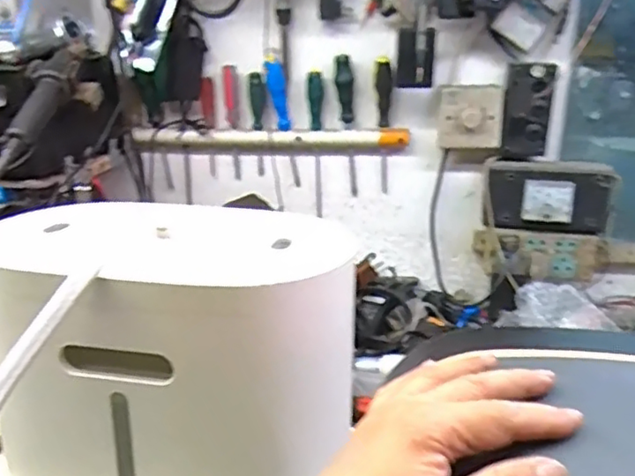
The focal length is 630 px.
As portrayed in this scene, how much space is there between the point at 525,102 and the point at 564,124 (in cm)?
7.9

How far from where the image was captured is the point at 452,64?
907 millimetres

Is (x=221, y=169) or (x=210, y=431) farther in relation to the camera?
(x=221, y=169)

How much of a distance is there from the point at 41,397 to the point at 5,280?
0.114 metres

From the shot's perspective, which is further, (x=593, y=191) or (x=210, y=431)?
(x=593, y=191)

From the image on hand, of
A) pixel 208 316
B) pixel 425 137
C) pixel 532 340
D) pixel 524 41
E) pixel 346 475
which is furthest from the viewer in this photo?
pixel 425 137

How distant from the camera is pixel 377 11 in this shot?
907 mm

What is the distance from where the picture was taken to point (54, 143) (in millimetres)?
774

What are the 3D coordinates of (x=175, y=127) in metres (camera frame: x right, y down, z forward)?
(-0.228, -0.178, 1.012)

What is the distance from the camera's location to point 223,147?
1009mm

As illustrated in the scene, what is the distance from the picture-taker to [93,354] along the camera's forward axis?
0.516 m

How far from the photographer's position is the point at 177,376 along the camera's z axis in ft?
1.669

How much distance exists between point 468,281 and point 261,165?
1.277 ft

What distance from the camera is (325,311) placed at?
526 mm

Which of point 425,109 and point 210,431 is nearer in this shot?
point 210,431

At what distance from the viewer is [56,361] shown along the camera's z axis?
52.2 centimetres

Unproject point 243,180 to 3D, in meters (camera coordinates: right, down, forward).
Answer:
(-0.123, -0.097, 1.050)

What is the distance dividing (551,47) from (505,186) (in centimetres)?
20.3

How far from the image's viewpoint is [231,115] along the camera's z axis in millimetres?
983

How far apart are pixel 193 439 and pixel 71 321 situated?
0.471 feet

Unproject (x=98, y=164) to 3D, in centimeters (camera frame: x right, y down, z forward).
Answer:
(-32.4, -10.9, 92.9)

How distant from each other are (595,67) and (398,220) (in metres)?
0.364

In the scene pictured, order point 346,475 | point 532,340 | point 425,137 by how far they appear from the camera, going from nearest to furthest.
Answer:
point 346,475, point 532,340, point 425,137
